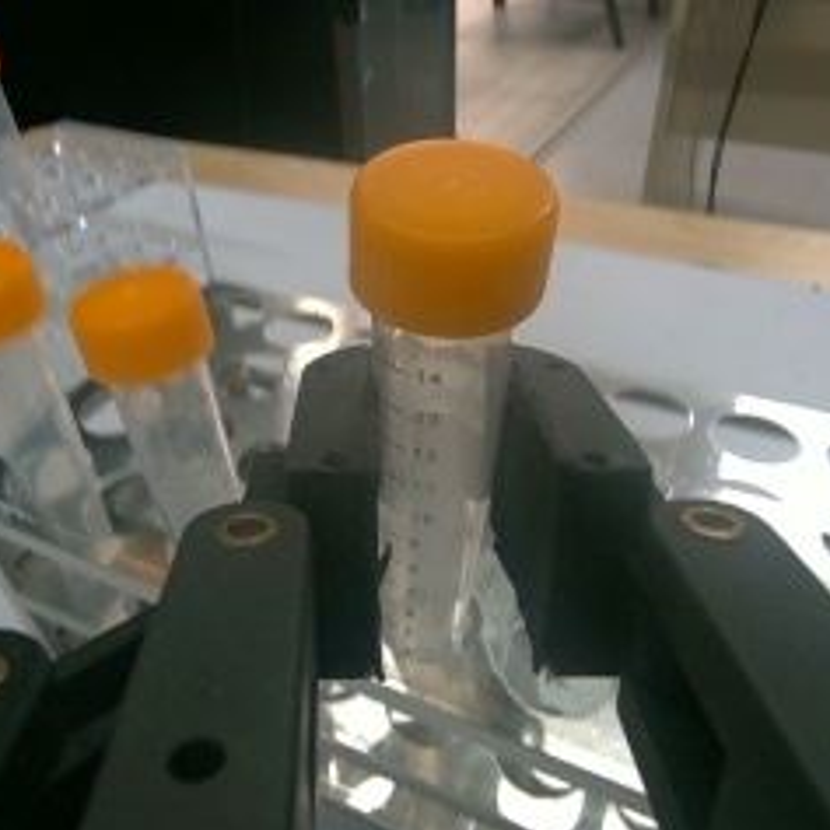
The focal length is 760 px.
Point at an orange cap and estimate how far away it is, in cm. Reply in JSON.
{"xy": [446, 246], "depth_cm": 6.2}
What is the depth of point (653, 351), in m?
0.312
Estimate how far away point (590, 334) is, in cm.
32.5
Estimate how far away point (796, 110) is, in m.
1.281
